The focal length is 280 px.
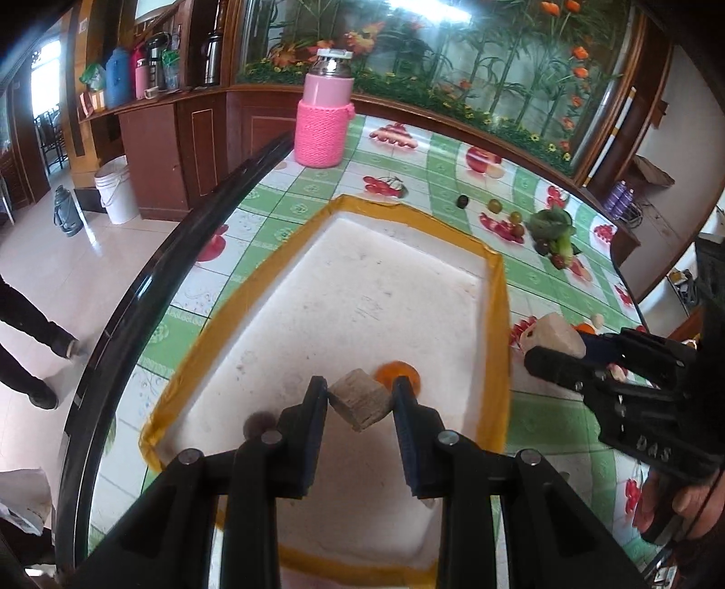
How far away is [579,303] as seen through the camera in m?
0.328

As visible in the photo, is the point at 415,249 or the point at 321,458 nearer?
the point at 321,458

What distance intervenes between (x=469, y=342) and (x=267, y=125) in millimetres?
1279

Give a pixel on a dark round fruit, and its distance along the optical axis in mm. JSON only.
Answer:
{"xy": [259, 423], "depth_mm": 144}

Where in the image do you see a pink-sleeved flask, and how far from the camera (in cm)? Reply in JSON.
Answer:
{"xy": [323, 113], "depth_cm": 29.9}

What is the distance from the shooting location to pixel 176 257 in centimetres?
21.9

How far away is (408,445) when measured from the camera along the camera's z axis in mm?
79

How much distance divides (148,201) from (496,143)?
1813 millimetres

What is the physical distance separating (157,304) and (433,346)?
0.780 feet

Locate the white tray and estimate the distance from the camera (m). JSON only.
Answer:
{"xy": [362, 281], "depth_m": 0.253}

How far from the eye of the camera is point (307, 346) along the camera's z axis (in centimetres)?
20.3

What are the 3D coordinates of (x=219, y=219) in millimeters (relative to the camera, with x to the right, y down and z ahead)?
(-150, -100, 262)

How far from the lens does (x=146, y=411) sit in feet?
0.476

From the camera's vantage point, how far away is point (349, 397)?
11.1 cm

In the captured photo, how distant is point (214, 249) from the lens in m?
0.241

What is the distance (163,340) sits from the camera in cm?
18.0

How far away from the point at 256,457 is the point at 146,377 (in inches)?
6.27

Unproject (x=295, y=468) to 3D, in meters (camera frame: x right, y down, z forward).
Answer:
(-0.017, 0.043, 0.067)

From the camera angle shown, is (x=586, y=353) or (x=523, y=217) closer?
(x=586, y=353)

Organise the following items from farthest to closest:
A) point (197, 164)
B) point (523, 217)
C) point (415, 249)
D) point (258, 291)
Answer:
point (197, 164)
point (523, 217)
point (415, 249)
point (258, 291)
